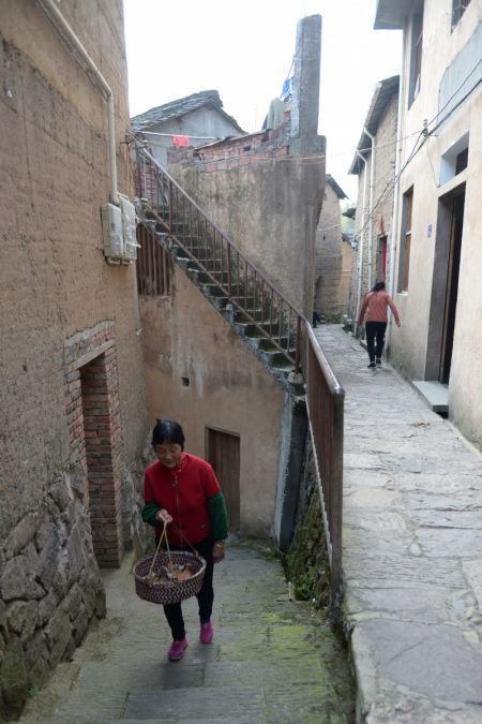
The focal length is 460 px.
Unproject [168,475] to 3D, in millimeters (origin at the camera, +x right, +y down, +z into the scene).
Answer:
(-447, 702, 2861)

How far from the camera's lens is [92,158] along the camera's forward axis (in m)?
4.49

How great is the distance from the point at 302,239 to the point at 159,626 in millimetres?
5455

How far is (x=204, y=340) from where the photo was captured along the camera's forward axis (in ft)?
24.9

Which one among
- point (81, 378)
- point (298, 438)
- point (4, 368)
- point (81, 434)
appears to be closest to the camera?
point (4, 368)

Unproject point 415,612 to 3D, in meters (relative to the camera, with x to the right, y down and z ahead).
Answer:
(0.96, 1.39, 2.57)

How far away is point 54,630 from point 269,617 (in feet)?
5.13

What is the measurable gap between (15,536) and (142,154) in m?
6.30

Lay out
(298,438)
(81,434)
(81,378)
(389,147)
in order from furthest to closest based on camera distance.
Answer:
1. (389,147)
2. (298,438)
3. (81,378)
4. (81,434)

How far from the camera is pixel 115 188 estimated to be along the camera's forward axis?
16.5ft

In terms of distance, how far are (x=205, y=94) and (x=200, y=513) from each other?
13054 millimetres

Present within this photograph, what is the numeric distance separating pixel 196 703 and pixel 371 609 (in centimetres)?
109

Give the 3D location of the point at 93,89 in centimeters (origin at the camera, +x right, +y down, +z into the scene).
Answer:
(-143, -264, 449)

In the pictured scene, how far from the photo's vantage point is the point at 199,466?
9.41 feet

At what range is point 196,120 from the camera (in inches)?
503

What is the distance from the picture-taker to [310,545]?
4.65m

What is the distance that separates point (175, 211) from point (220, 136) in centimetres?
694

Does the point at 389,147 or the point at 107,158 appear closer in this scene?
the point at 107,158

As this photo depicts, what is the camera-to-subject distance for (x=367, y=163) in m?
13.7

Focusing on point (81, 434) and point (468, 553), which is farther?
point (81, 434)

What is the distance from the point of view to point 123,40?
18.3 ft

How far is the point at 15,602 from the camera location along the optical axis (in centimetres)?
262

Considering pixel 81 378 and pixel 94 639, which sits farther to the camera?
pixel 81 378
